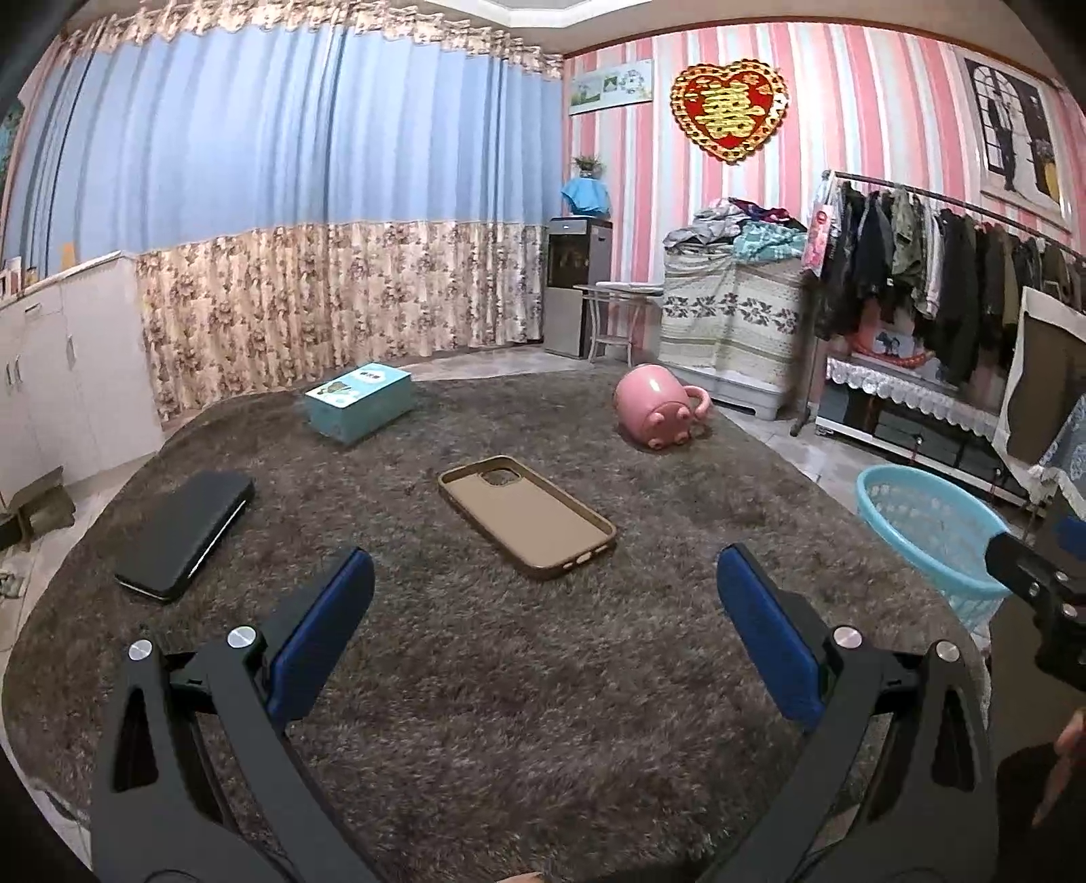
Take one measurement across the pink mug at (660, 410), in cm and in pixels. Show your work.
Actual span ≈ 8.3 cm
Opposite edges: (641, 447), (678, 378)
Span in the image = sqrt((678 - 641)^2 + (447 - 378)^2) = 78 px
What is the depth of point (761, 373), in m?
1.890
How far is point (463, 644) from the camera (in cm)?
19.6
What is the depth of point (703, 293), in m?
1.989
